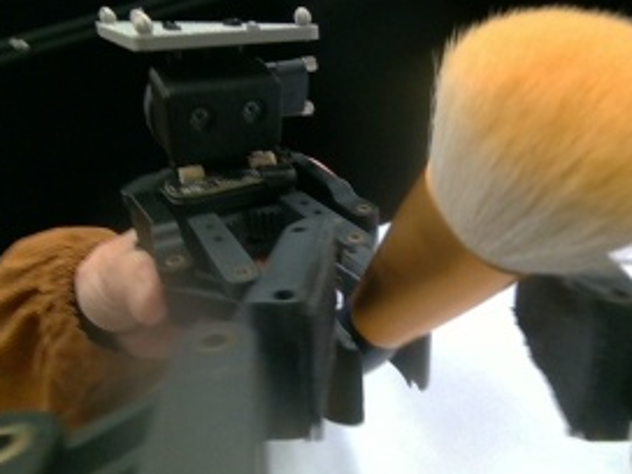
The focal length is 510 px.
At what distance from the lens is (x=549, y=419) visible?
23.1 centimetres

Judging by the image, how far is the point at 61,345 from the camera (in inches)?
8.87

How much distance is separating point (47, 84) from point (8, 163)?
190 millimetres

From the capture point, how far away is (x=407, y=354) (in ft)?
0.40

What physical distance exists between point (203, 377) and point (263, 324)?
1.2cm

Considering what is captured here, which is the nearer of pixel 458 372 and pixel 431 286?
pixel 431 286

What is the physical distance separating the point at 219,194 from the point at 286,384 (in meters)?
0.11

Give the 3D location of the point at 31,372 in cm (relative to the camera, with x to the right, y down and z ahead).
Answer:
(-12.1, 5.8, 23.5)

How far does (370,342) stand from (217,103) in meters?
0.11

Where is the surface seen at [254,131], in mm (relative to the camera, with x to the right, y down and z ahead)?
(-23, -40, 196)

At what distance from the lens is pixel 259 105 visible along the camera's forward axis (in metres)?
0.19

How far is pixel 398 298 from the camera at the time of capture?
0.09 meters

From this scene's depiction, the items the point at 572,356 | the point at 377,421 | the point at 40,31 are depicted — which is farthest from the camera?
the point at 40,31

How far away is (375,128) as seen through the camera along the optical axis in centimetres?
119.3

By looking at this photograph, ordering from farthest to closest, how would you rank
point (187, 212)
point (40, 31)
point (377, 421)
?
point (40, 31) → point (377, 421) → point (187, 212)

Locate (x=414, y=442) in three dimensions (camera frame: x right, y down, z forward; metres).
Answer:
(0.050, 0.103, 0.251)

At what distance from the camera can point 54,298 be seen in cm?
22.8

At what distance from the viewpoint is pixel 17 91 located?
1.11 metres

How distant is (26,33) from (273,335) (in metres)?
1.23

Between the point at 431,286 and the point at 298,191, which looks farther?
the point at 298,191

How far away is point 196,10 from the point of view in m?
1.10

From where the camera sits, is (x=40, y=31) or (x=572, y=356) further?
(x=40, y=31)

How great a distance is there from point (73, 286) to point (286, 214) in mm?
101
